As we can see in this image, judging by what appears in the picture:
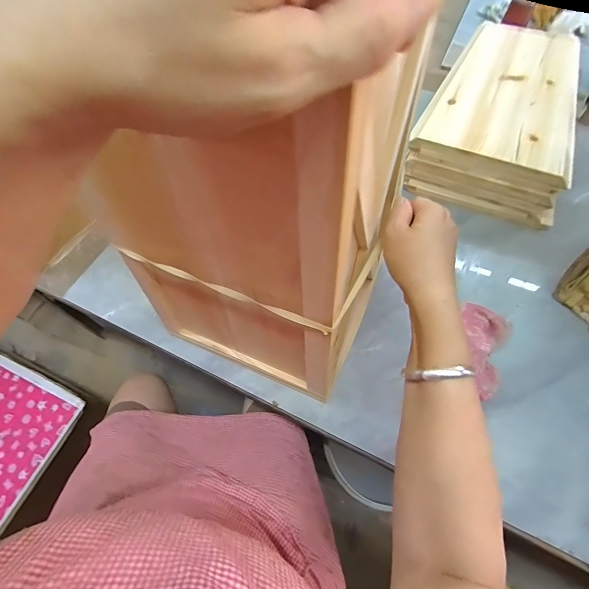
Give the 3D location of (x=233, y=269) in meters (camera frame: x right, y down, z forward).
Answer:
(-0.054, -0.022, 0.299)

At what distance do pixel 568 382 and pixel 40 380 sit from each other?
993 millimetres

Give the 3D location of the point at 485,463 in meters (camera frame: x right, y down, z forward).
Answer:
(0.144, 0.128, 0.264)

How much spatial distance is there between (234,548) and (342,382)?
28.3 cm

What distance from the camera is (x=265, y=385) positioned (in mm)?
488

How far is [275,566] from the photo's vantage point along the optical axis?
0.760 feet

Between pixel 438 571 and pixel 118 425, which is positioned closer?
pixel 438 571

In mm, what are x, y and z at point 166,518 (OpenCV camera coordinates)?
(-93, 163, 247)

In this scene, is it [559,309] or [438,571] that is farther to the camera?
[559,309]

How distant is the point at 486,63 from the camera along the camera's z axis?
2.167ft

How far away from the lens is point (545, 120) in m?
0.583

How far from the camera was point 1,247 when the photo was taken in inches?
5.86

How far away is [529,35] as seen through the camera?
706mm

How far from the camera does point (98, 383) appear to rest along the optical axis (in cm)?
120.7

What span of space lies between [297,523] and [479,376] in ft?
1.062

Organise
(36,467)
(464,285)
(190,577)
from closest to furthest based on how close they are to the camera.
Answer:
(190,577) < (464,285) < (36,467)

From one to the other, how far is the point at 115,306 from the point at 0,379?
462 mm

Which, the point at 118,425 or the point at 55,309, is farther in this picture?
the point at 55,309

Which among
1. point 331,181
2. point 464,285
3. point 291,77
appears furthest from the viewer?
point 464,285

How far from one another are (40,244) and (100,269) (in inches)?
18.41

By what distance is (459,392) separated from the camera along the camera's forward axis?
0.280 metres

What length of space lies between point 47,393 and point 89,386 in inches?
19.76

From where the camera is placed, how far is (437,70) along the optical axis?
0.836 meters
